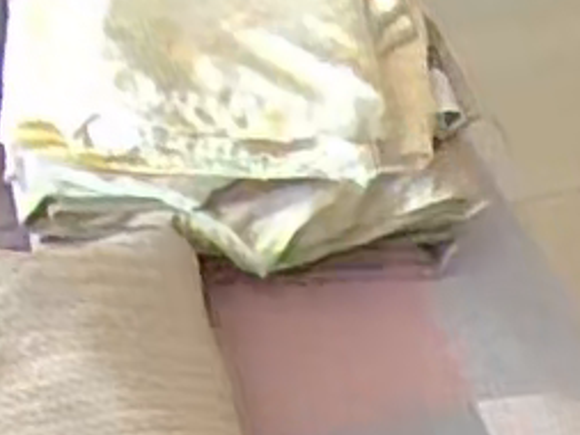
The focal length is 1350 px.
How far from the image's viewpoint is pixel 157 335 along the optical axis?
25.70 inches

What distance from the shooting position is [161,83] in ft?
2.232

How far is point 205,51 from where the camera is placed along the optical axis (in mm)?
705

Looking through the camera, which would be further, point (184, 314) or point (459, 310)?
point (459, 310)

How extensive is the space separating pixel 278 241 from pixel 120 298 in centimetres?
9.3

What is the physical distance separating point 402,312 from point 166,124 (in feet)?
0.550

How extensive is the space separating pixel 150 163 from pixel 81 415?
156 mm

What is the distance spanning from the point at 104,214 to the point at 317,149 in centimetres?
12.0

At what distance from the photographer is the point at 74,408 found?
23.56 inches

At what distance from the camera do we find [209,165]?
684 millimetres

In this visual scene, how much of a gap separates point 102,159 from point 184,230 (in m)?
0.056

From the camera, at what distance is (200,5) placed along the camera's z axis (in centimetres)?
72.9

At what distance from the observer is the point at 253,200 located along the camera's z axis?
0.708 m

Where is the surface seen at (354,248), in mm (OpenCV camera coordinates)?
(34, 17, 726)

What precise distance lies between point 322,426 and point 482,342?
13.4 centimetres

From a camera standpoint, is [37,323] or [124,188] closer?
[37,323]

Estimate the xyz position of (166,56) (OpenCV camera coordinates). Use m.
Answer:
(-0.063, -0.082, 0.695)

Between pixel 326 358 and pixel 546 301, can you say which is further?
pixel 546 301

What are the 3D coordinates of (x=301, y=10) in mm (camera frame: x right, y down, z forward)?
(6, -112, 737)

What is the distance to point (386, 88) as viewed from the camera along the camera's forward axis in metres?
0.714

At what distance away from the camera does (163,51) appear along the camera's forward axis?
2.286ft
